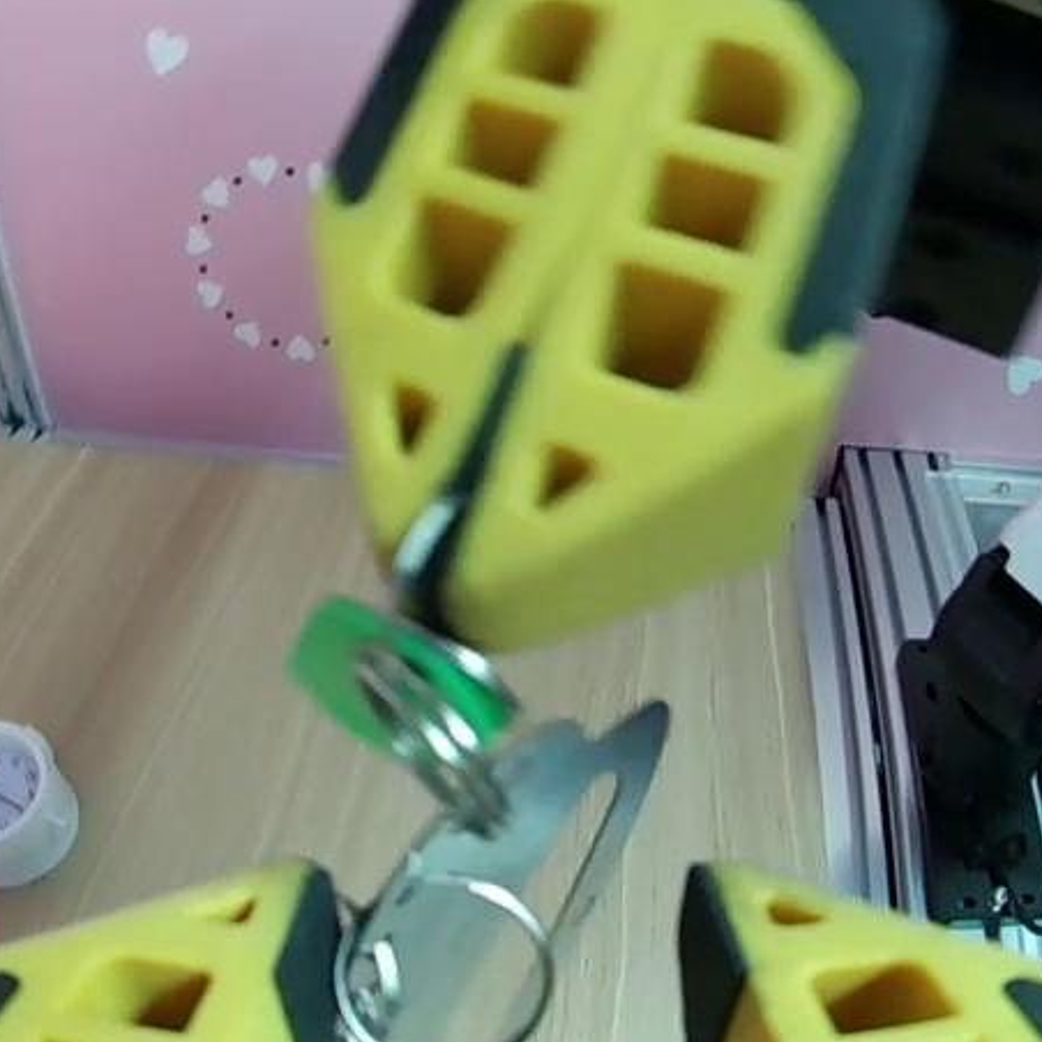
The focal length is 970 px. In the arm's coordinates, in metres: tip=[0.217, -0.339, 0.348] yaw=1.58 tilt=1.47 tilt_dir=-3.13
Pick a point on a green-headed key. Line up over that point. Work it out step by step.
Green-headed key: at (358, 665)
Going straight down, the gripper lands at: (530, 899)
Error right in the picture ≈ -0.014 m
Error up in the picture ≈ 0.006 m
Picture right, in the arm's axes = (cos(yaw), sin(yaw)) = (cos(1.58), sin(1.58)) = (-0.009, 1.000)
Picture up, in the arm's axes = (-sin(yaw), cos(yaw)) = (-1.000, -0.009)
Move = error right × picture right + error up × picture up = -0.014 × (-0.009, 1.000) + 0.006 × (-1.000, -0.009) = (-0.006, -0.014) m
Target = tip + move = (0.217, -0.339) + (-0.006, -0.014) = (0.211, -0.353) m
Distance to move = √((-0.006)² + (-0.014)²) = 0.015 m
Lined up to begin with (within 0.02 m)? 0.015 < 0.02, so yes
